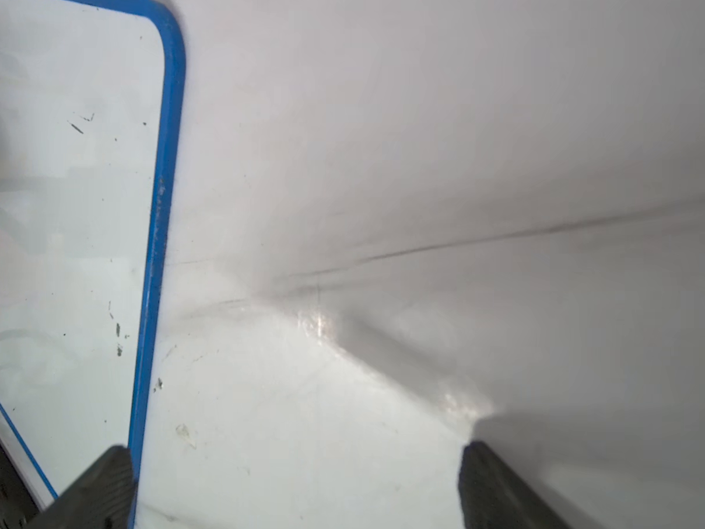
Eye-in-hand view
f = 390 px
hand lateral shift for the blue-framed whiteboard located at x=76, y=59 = Left: 101 millimeters.
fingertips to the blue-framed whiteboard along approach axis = 132 millimeters.
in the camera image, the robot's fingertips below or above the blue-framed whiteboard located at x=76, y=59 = Below.
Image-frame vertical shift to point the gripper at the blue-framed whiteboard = Up.
